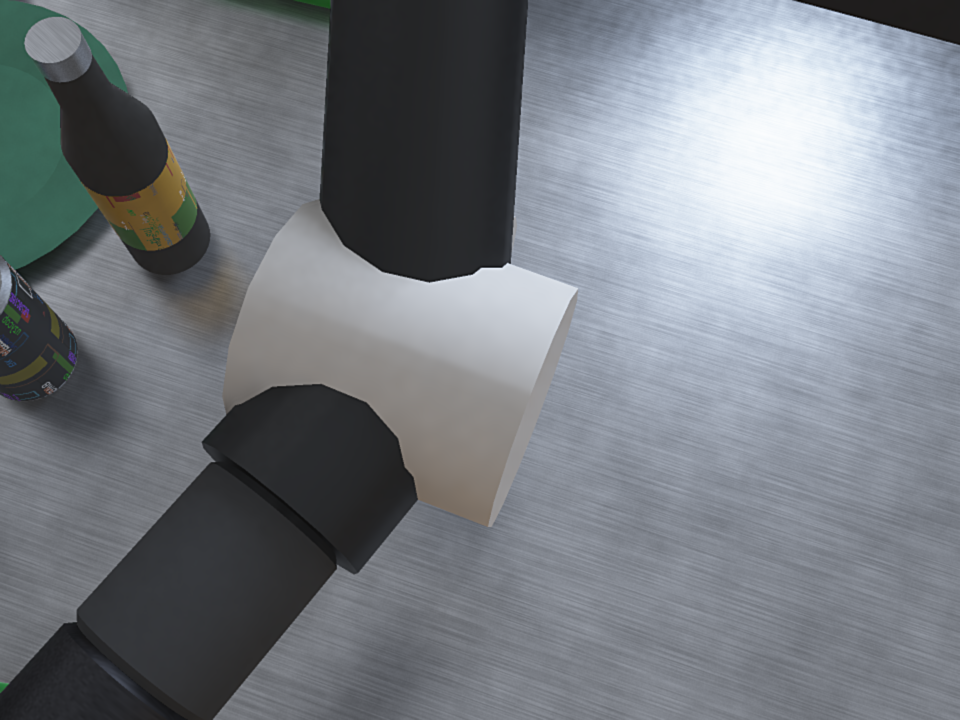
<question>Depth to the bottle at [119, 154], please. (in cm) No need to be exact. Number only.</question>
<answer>63</answer>
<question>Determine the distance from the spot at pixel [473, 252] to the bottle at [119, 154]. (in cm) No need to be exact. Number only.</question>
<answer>36</answer>
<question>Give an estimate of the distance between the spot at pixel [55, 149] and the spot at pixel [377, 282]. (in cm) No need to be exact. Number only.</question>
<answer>56</answer>
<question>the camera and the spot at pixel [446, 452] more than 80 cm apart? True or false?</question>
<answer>False</answer>
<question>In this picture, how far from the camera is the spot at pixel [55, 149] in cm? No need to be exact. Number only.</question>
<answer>80</answer>
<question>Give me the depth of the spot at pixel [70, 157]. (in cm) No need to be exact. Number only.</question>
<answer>63</answer>
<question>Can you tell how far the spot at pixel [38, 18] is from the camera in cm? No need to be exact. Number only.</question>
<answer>83</answer>
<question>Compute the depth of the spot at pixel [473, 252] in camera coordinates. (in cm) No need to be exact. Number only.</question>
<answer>35</answer>
